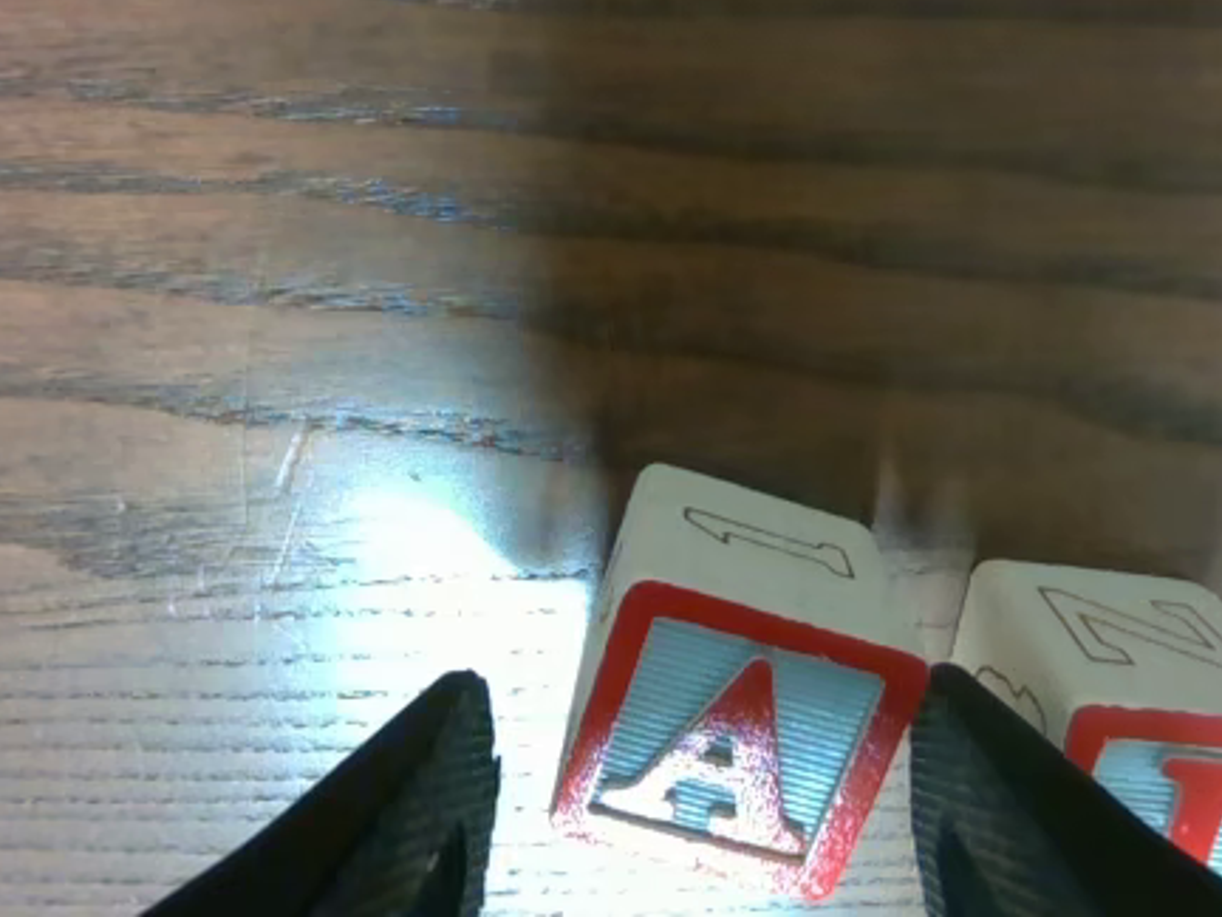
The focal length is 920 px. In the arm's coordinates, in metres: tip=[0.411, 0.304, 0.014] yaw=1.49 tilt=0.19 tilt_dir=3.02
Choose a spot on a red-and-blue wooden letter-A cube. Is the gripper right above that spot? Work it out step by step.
Red-and-blue wooden letter-A cube: pixel (714, 745)
Spot straight below the gripper: (688, 740)
Offset right in the image ≈ 0.003 m
Offset up in the image ≈ 0.005 m
Image right, in the arm's axes = (cos(yaw), sin(yaw)) = (cos(1.49), sin(1.49)) = (0.081, 0.997)
Image up, in the arm's axes = (-sin(yaw), cos(yaw)) = (-0.997, 0.081)
Move = offset right × image right + offset up × image up = 0.003 × (0.081, 0.997) + 0.005 × (-0.997, 0.081) = (-0.005, 0.003) m
New position = tip + move = (0.411, 0.304) + (-0.005, 0.003) = (0.406, 0.307) m
Length of the move = √((-0.005)² + 0.003²) = 0.006 m
Lined up (within 0.02 m)? 0.006 < 0.02, so yes
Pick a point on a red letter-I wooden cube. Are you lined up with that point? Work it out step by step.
Red letter-I wooden cube: pixel (1197, 776)
Spot straight below the gripper: (688, 740)
Offset right in the image ≈ 0.049 m
Offset up in the image ≈ 0.002 m
Image right, in the arm's axes = (cos(yaw), sin(yaw)) = (cos(1.49), sin(1.49)) = (0.081, 0.997)
Image up, in the arm's axes = (-sin(yaw), cos(yaw)) = (-0.997, 0.081)
Move = offset right × image right + offset up × image up = 0.049 × (0.081, 0.997) + 0.002 × (-0.997, 0.081) = (0.002, 0.049) m
New position = tip + move = (0.411, 0.304) + (0.002, 0.049) = (0.413, 0.353) m
Length of the move = √(0.002² + 0.049²) = 0.049 m
Lined up (within 0.02 m)? 0.049 ≥ 0.02, so no
